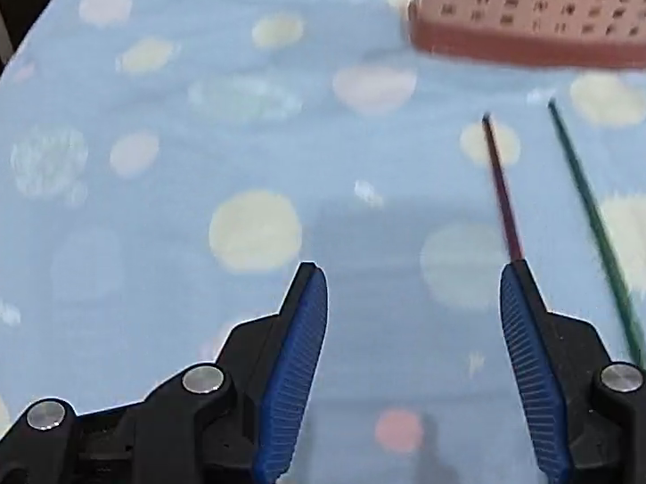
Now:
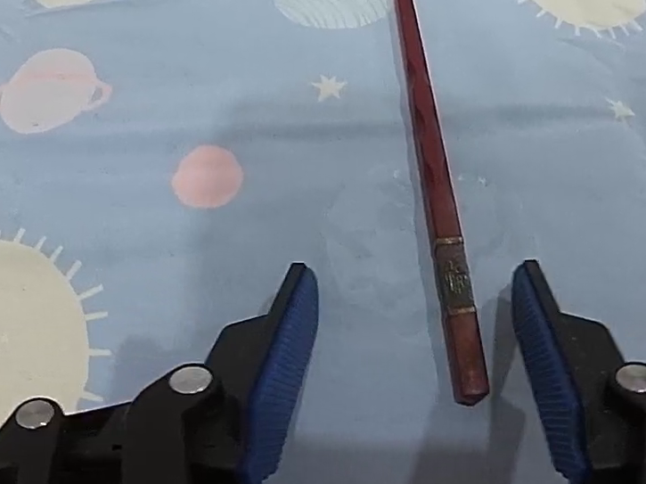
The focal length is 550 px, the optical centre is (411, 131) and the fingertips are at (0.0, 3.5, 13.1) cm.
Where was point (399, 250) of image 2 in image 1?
[526, 475]
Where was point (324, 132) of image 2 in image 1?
[475, 396]
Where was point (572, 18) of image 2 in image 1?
[640, 283]
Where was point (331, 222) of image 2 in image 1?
[485, 461]
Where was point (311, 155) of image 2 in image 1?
[468, 414]
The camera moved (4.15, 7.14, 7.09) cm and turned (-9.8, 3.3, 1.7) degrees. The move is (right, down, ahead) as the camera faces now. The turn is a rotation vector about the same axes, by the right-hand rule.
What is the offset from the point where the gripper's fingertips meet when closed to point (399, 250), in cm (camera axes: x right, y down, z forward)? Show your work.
Match in image 1: (526, 475)
Lens distortion: too large to triangulate
Depth by eye ≈ 13.5 cm
Right of the camera = (x − centre x) × depth / focal length = (399 − 411) × 13.5 / 550 = -0.3 cm
Down from the camera = (y − centre y) × depth / focal length = (250 − 131) × 13.5 / 550 = 2.9 cm
From the fingertips = (right, down, depth) − fingertips = (-0.3, 2.9, 13.5) − (0.0, 3.5, 13.1) = (-0.3, -0.6, 0.4) cm
Is that point where the fingertips would close? maybe
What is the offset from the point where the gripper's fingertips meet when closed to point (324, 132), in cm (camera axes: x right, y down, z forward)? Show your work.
Match in image 1: (475, 396)
Lens distortion: too large to triangulate
Depth by eye ≈ 15.3 cm
Right of the camera = (x − centre x) × depth / focal length = (324 − 411) × 15.3 / 550 = -2.4 cm
Down from the camera = (y − centre y) × depth / focal length = (132 − 131) × 15.3 / 550 = 0.0 cm
From the fingertips = (right, down, depth) − fingertips = (-2.4, 0.0, 15.3) − (0.0, 3.5, 13.1) = (-2.4, -3.5, 2.2) cm
Is that point where the fingertips would close? no
